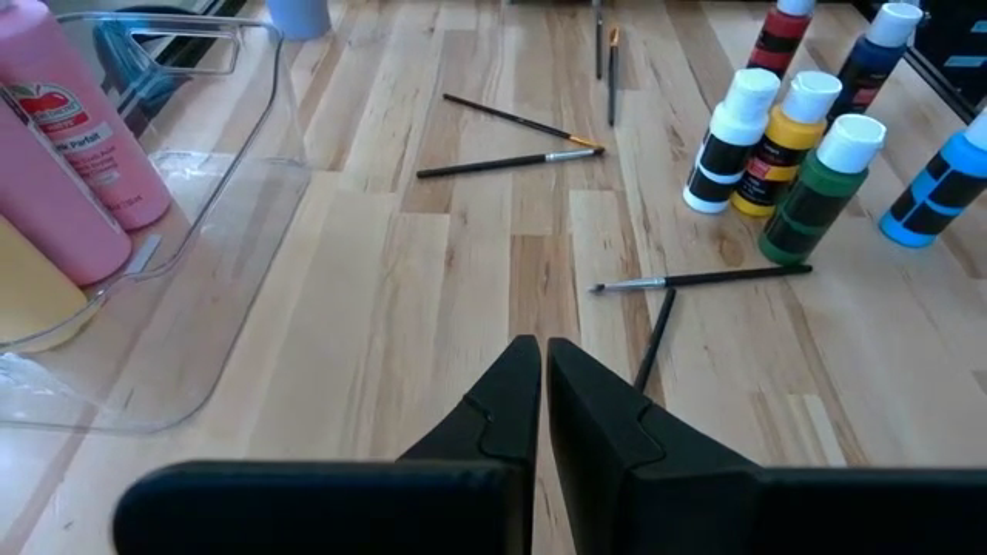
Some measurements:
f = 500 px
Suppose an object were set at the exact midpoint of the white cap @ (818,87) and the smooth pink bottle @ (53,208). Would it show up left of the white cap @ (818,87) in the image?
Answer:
Yes
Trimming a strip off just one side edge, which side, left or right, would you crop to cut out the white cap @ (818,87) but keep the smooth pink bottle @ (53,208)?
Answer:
Right
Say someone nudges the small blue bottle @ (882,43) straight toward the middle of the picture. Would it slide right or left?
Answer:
Left
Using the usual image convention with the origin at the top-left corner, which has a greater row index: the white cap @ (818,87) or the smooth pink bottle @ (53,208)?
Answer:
The smooth pink bottle
